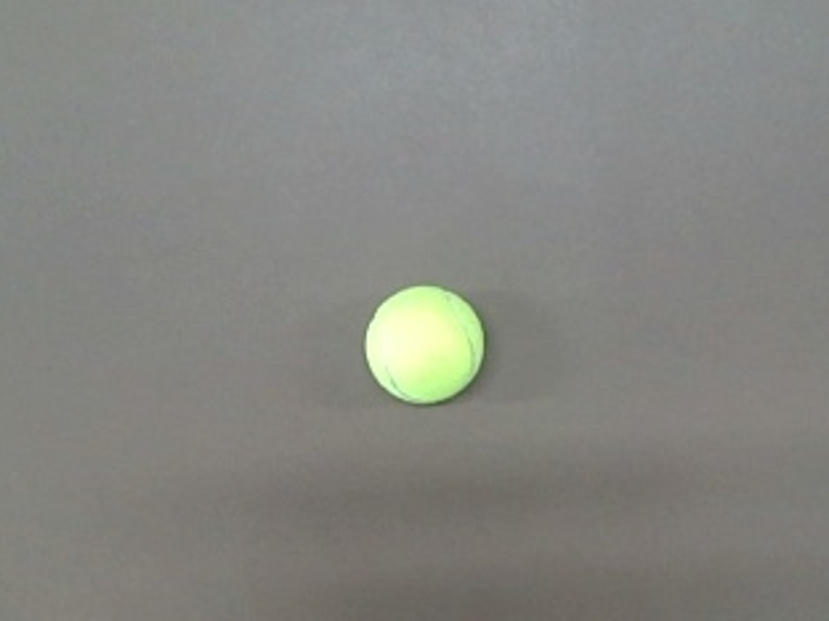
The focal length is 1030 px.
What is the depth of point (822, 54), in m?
0.574
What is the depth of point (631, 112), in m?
0.585
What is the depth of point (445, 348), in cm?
56.9
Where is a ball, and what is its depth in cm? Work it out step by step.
Position in the image: (423, 343)
Edge pixels: (365, 345), (487, 345)
Span in the image = 487 - 365 = 122 px
Actual span ≈ 6.9 cm
Depth = focal length · actual span / span in the image = 1030 · 6.9 / 122 = 58.3 cm
